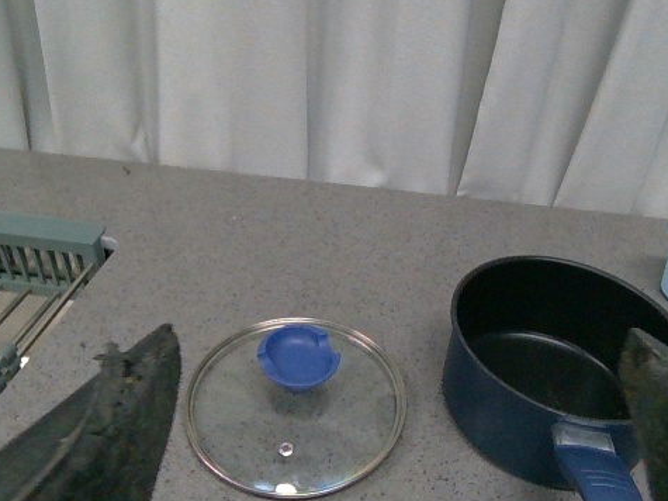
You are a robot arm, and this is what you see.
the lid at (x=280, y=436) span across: 17 cm.
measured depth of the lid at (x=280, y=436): 41 cm.
